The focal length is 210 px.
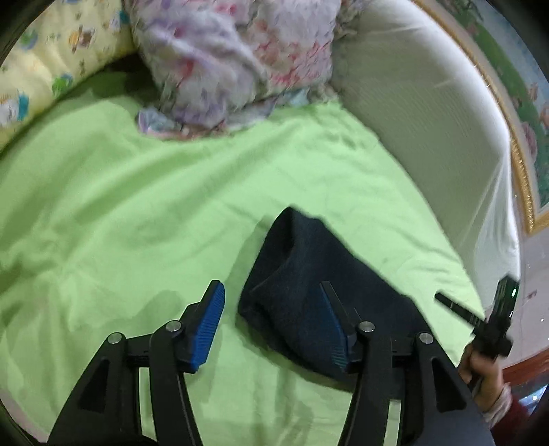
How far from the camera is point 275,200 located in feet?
0.747

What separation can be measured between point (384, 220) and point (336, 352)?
322 mm

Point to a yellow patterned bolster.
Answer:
(45, 62)

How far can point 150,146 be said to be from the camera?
0.503ft

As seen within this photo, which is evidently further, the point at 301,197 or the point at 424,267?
the point at 424,267

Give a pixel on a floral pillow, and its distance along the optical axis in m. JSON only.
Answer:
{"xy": [233, 62], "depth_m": 0.170}

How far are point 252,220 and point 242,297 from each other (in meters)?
0.075

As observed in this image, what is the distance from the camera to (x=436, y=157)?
385 mm

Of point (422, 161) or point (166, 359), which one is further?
point (422, 161)

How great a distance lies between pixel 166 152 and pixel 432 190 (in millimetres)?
604

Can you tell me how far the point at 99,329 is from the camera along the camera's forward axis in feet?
0.328

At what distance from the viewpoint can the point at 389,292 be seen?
228 mm

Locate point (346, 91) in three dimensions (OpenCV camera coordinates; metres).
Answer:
(0.188, -0.336, 0.412)

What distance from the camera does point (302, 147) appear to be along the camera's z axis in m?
0.278

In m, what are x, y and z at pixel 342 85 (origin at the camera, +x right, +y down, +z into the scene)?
(0.177, -0.349, 0.405)

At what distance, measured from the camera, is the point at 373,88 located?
14.65 inches

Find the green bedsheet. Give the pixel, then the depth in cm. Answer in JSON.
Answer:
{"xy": [137, 213], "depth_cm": 14.4}

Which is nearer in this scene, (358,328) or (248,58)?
(358,328)

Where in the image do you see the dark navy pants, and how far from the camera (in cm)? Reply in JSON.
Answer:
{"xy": [309, 274], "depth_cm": 18.4}

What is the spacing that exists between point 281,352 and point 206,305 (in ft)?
0.347

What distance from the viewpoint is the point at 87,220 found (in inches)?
4.47
